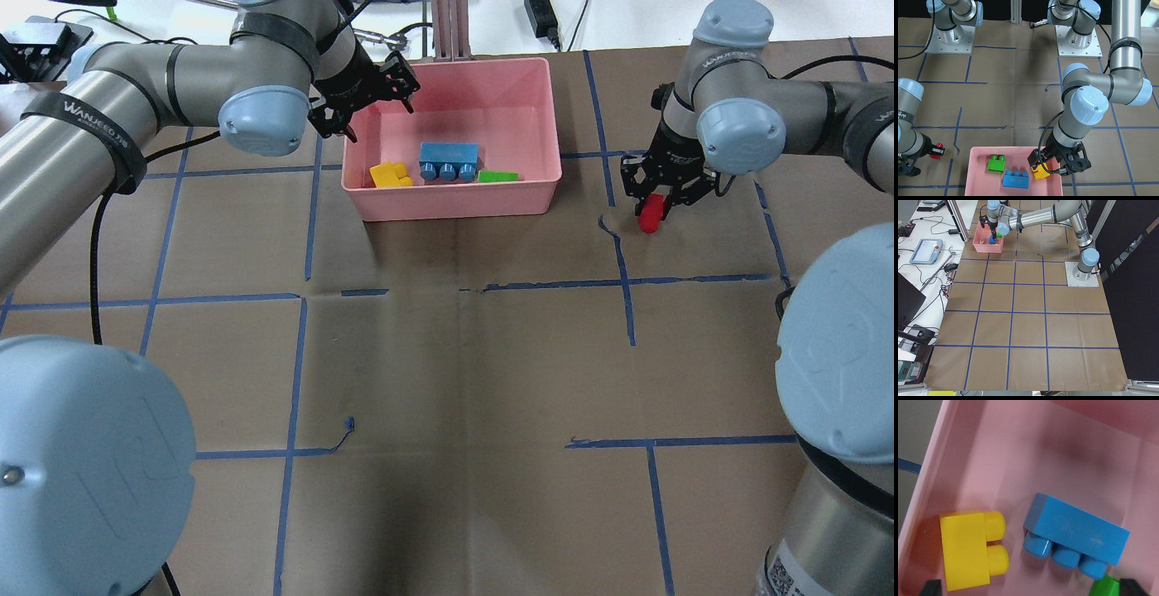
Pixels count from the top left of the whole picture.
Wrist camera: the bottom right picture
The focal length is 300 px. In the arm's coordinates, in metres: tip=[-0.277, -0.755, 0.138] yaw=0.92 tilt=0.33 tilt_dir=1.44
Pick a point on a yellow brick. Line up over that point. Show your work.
Yellow brick: at (968, 553)
Spot straight below the gripper: (988, 546)
Gap right in the image ~ -0.020 m
Gap up in the image ~ -0.002 m
Image right, in the arm's axes = (cos(yaw), sin(yaw)) = (cos(0.92), sin(0.92)) = (0.606, 0.796)
Image up, in the arm's axes = (-sin(yaw), cos(yaw)) = (-0.796, 0.606)
Move = gap right * image right + gap up * image up = -0.020 * (0.606, 0.796) + (-0.002) * (-0.796, 0.606) = (-0.011, -0.017) m
Target = tip + move = (-0.277, -0.755) + (-0.011, -0.017) = (-0.288, -0.772) m
Length of the move = sqrt((-0.011)**2 + (-0.017)**2) = 0.02025 m
Lined up to begin with (within 0.02 m)? 0.02025 >= 0.02, so no
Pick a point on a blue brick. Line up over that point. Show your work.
Blue brick: at (1078, 536)
Spot straight below the gripper: (988, 546)
Gap right in the image ~ 0.085 m
Gap up in the image ~ 0.006 m
Image right, in the arm's axes = (cos(yaw), sin(yaw)) = (cos(0.92), sin(0.92)) = (0.606, 0.796)
Image up, in the arm's axes = (-sin(yaw), cos(yaw)) = (-0.796, 0.606)
Move = gap right * image right + gap up * image up = 0.085 * (0.606, 0.796) + 0.006 * (-0.796, 0.606) = (0.047, 0.071) m
Target = tip + move = (-0.277, -0.755) + (0.047, 0.071) = (-0.230, -0.684) m
Length of the move = sqrt(0.047**2 + 0.071**2) = 0.085 m
Lined up to begin with (within 0.02 m)? 0.085 >= 0.02, so no
